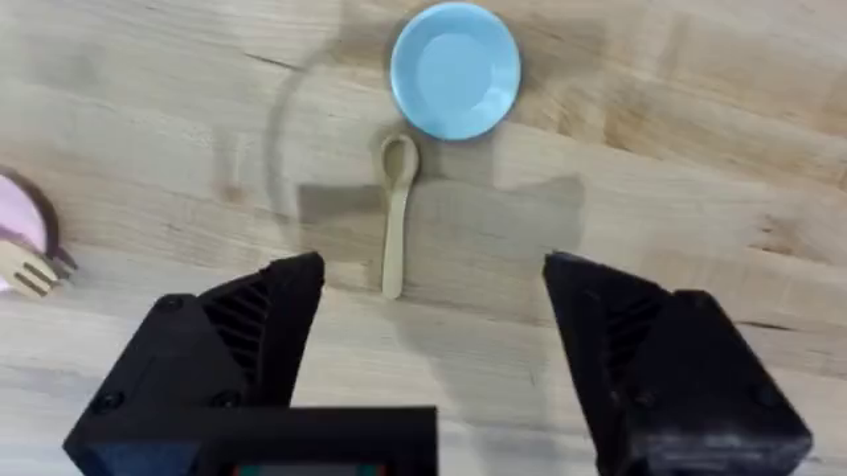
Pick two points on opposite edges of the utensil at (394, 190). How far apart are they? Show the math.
Real size ≈ 10.0 cm
Edge pixels: (382, 282), (402, 134)
Size in pixels = √((402 - 382)² + (282 - 134)²) = 149 px
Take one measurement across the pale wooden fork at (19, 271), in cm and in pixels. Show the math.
Real size ≈ 2.4 cm
Edge pixels: (8, 282), (37, 254)
Size in pixels = √((37 - 8)² + (282 - 254)²) = 40 px
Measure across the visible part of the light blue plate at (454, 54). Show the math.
Real size ≈ 7.8 cm
Edge pixels: (391, 71), (519, 71)
Size in pixels = 519 - 391 = 128 px
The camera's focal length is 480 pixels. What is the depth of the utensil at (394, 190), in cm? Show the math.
Distance = focal length · real size / size in pixels = 480 · 10.0 / 149 = 32.2 cm
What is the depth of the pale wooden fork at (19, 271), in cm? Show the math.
Distance = focal length · real size / size in pixels = 480 · 2.4 / 40 = 28.8 cm
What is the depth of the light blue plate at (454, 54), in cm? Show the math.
Distance = focal length · real size / size in pixels = 480 · 7.8 / 128 = 29.2 cm
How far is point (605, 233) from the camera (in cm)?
34.2
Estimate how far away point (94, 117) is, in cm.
28.5
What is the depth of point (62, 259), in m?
0.30
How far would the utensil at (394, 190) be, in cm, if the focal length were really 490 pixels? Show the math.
Distance = focal length · real size / size in pixels = 490 · 10.0 / 149 = 32.9 cm
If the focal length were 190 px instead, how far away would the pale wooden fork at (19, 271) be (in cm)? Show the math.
Distance = focal length · real size / size in pixels = 190 · 2.4 / 40 = 11.4 cm
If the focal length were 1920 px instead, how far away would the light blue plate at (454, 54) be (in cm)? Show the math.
Distance = focal length · real size / size in pixels = 1920 · 7.8 / 128 = 117.0 cm
